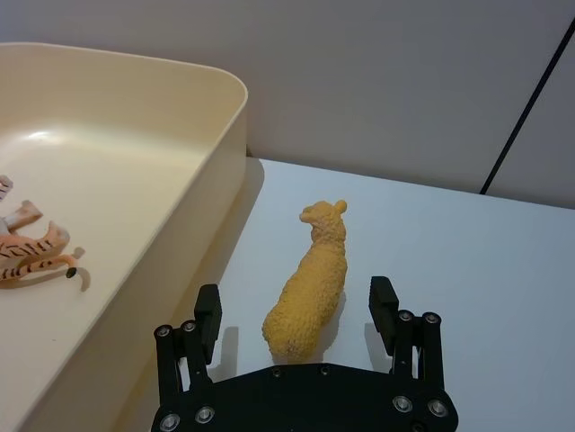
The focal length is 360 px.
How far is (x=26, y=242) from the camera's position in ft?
0.746

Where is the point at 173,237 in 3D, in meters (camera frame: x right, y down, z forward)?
(-0.055, 0.010, 0.172)

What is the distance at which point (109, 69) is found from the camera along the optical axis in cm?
28.5

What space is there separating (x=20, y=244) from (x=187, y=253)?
12.0 centimetres

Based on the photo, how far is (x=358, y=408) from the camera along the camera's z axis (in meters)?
0.100

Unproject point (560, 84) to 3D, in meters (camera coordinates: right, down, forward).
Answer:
(0.173, -0.084, 0.222)

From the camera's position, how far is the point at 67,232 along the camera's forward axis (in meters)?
0.252

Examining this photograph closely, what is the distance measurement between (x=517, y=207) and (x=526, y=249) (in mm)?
41

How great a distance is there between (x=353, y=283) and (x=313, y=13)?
0.179 m

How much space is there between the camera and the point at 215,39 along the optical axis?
10.38 inches

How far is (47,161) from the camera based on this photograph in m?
0.302

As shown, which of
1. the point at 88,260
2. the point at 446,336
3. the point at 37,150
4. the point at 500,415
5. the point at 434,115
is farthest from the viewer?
the point at 37,150

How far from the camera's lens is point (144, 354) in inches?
6.91

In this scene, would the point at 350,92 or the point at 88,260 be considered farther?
the point at 350,92

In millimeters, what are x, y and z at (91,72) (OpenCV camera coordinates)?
(-162, -119, 290)

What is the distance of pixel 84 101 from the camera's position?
31.1cm

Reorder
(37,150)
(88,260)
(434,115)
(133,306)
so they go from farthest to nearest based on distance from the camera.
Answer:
(37,150)
(434,115)
(88,260)
(133,306)

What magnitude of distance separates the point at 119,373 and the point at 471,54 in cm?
26.7

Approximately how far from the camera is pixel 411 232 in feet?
0.858

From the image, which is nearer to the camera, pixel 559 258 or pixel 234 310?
pixel 234 310

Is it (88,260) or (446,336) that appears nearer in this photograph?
(446,336)

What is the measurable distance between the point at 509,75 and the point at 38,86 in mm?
370

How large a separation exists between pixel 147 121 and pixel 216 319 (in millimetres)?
216
